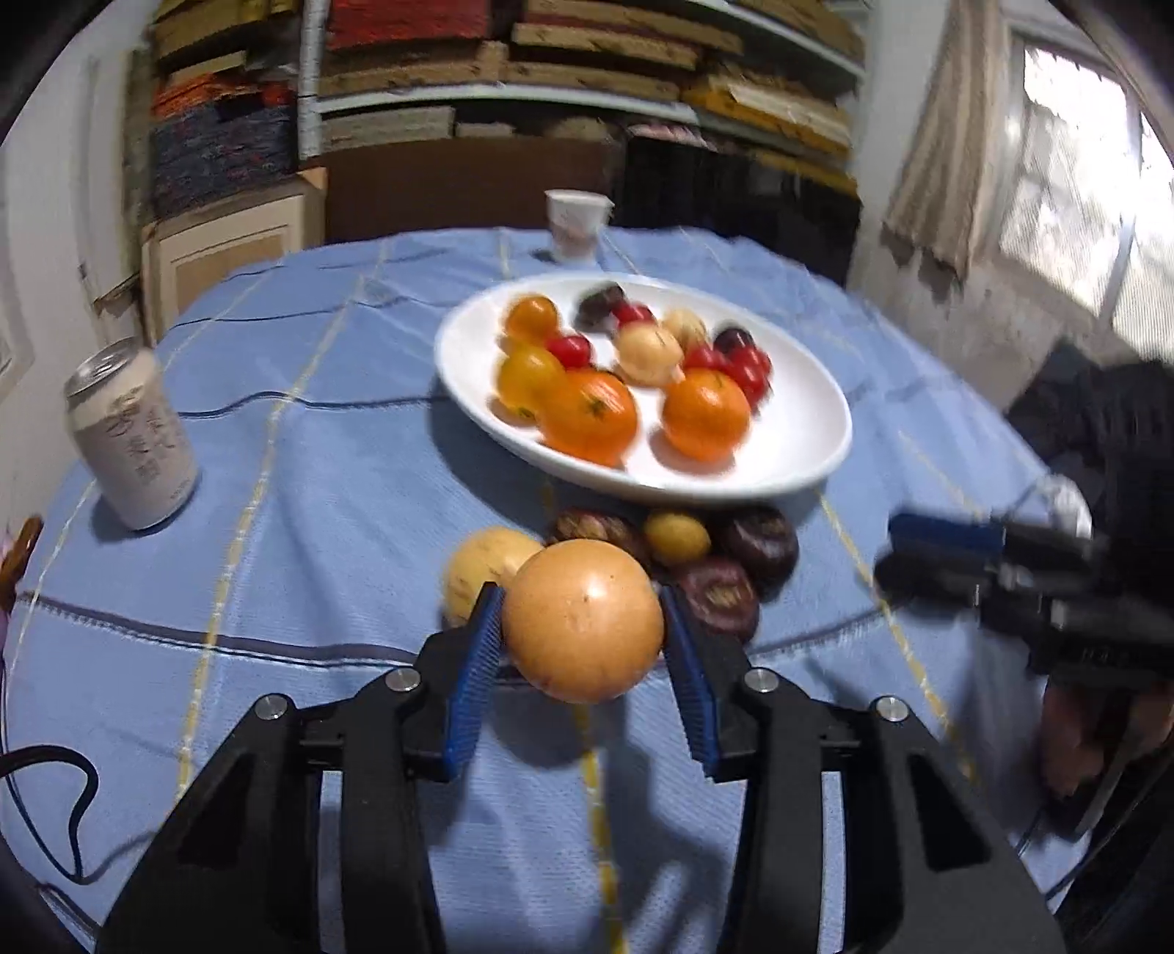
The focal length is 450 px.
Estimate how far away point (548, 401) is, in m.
0.195
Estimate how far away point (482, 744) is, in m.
0.127
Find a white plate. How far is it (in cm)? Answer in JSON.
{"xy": [800, 432], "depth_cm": 25.6}
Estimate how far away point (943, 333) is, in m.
1.148
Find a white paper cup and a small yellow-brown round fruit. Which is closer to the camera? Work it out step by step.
White paper cup: pixel (577, 216), depth ≈ 44.0 cm
Small yellow-brown round fruit: pixel (580, 614), depth ≈ 10.2 cm
Comparison: 10.2 < 44.0
Answer: small yellow-brown round fruit
